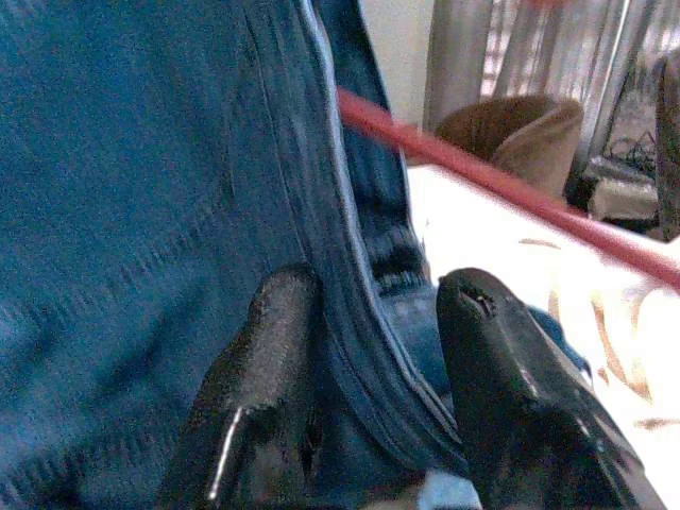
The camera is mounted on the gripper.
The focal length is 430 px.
Which is closer: point column 477, row 458, point column 197, row 83?
point column 477, row 458
distance camera point column 82, row 474
In centimeters, please. Just the number.
12.7
Give an estimate of the distance between point column 231, row 198 and point column 159, row 83. In centimeters, please. Just the number.
4.1
What's the depth of point column 159, row 83 in this frame? In centimeters, please. Just the number.
12.7
If I'm looking through this camera, how far away is point column 70, row 55? In centimeters, please. Just the number.
12.7
Give an estimate of the distance between point column 82, row 474 and point column 29, row 240. In centimeters, please. Just the number.
7.4
